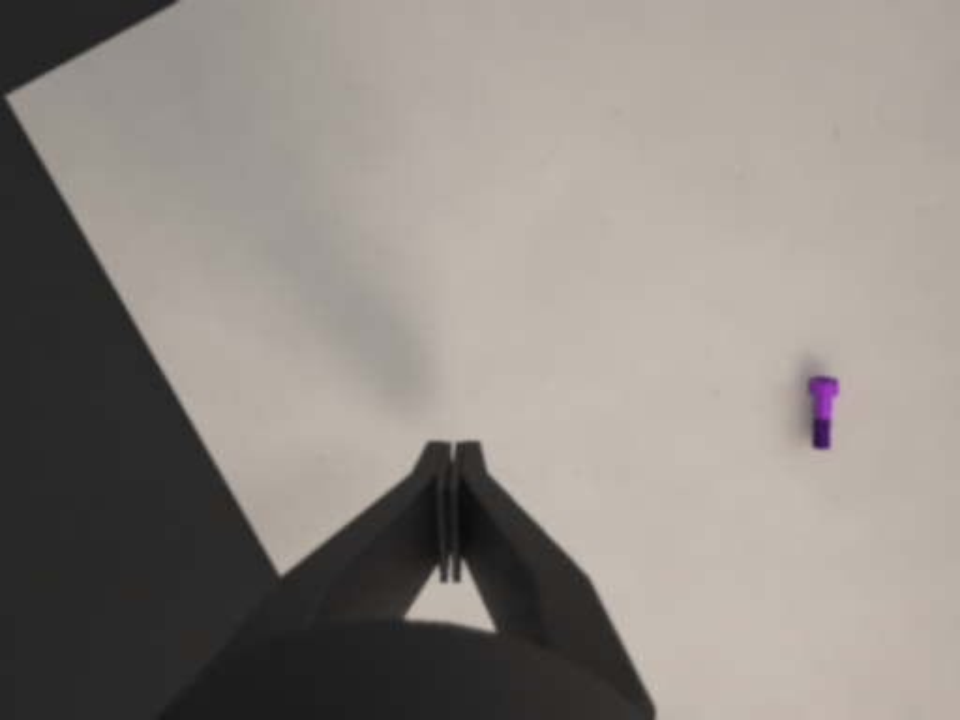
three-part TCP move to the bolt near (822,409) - Right by 0.11 m, then up by 0.01 m, then forward by 0.02 m
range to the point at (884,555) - 0.19 m
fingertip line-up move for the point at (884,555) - Right by 0.13 m, then down by 0.04 m
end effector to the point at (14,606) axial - 0.03 m
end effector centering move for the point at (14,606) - Left by 0.16 m, then down by 0.06 m
